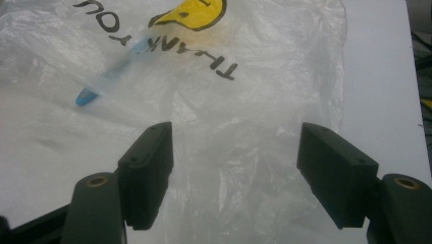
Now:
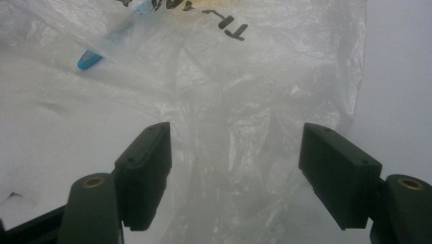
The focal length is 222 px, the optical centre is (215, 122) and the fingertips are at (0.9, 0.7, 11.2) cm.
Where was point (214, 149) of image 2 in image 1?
[205, 191]
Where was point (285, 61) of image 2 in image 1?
[272, 100]
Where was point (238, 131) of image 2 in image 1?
[228, 172]
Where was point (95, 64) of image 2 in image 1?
[92, 100]
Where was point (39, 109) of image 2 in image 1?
[35, 146]
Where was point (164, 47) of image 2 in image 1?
[159, 86]
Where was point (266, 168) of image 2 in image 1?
[255, 207]
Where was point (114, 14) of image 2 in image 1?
[112, 53]
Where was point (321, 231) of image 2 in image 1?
out of view
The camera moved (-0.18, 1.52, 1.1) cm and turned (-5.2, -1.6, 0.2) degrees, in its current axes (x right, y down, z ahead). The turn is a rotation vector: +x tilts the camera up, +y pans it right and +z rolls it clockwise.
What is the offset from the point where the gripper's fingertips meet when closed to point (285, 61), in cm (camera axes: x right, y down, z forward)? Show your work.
Match in image 1: (272, 100)
Lens distortion: small
With the camera's turn undone = (272, 100) rotated by (5.2, 1.6, -0.2) degrees = (279, 79)
Disparity in y = 79 - 61 = 18 px
Pixels from centre = 79 - 122 = -43 px
Depth = (focal length · move down - pixels from centre · move ahead) / disparity = (222 · 1.52 - (-43) · 1.1) / 18 = (337.44 - (-47.3)) / 18 = 384.74 / 18 = 21.4 cm
Right of the camera = (x - centre x) · depth / focal length = (285 - 215) · 21.4 / 222 = 6.7 cm
Down from the camera = (y - centre y) · depth / focal length = (61 - 122) · 21.4 / 222 = -5.9 cm
From the fingertips = (right, down, depth) - fingertips = (6.7, -5.9, 21.4) - (0.9, 0.7, 11.2) = (5.8, -6.6, 10.2) cm
Is that point where the fingertips would close? no
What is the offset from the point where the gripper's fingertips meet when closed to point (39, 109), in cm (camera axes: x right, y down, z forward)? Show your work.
Match in image 1: (35, 146)
Lens distortion: small
With the camera's turn undone = (35, 146) rotated by (5.2, 1.6, -0.2) degrees = (46, 126)
Disparity in y = 126 - 109 = 17 px
Pixels from centre = 126 - 122 = 4 px
Depth = (focal length · move down - pixels from centre · move ahead) / disparity = (222 · 1.52 - 4 · 1.1) / 17 = (337.44 - 4.4) / 17 = 333.04 / 17 = 19.6 cm
Right of the camera ≈ -15.7 cm
Down from the camera ≈ -1.1 cm
From the fingertips = (right, down, depth) - fingertips = (-15.7, -1.1, 19.6) - (0.9, 0.7, 11.2) = (-16.6, -1.8, 8.4) cm
Is that point where the fingertips would close? no
